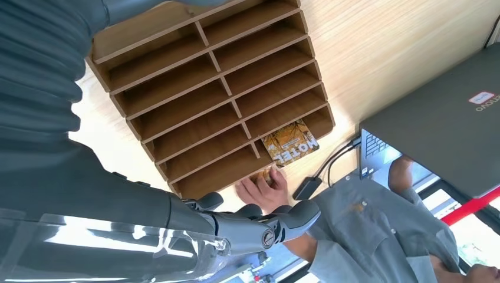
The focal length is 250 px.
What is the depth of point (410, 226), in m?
0.842
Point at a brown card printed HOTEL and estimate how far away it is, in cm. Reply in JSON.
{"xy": [289, 144], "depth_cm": 29.6}
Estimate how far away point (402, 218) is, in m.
0.861
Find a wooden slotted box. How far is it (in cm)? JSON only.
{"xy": [177, 82], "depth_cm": 26.2}
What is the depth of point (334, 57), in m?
0.420
